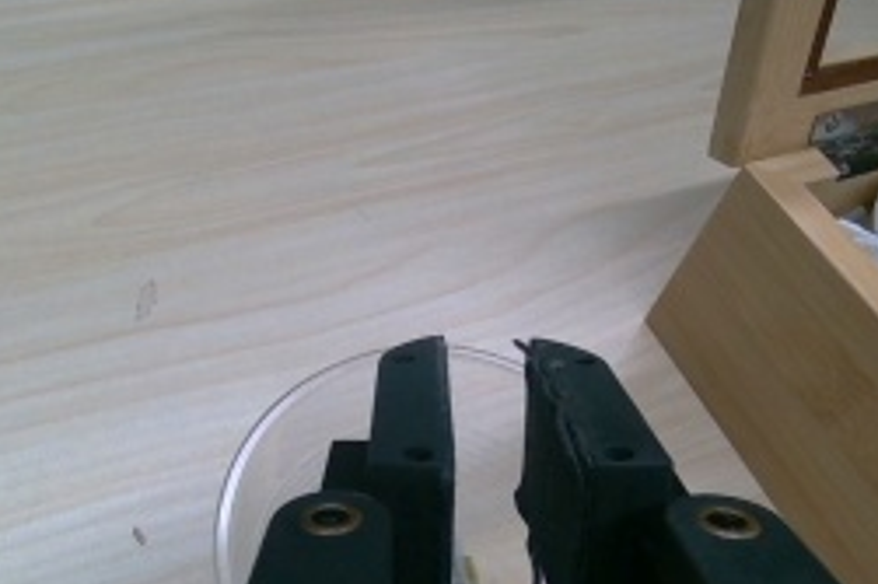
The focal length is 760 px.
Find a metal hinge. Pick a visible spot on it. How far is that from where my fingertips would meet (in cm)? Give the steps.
Where the fingertips would meet: pixel (488, 417), depth ≈ 11.4 cm
Metal hinge: pixel (858, 134), depth ≈ 23.0 cm
Forward = object depth - fingertip depth = 23.0 - 11.4 = 11.6 cm
Right of the fingertips ≈ 12.3 cm
Down from the fingertips ≈ -7.9 cm
Distance = √(forward² + right² + down²) = √(11.6² + 12.3² + (-7.9)²) = 18.7 cm
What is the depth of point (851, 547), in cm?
21.6
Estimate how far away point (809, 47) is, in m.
0.20
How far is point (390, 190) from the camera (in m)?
0.29
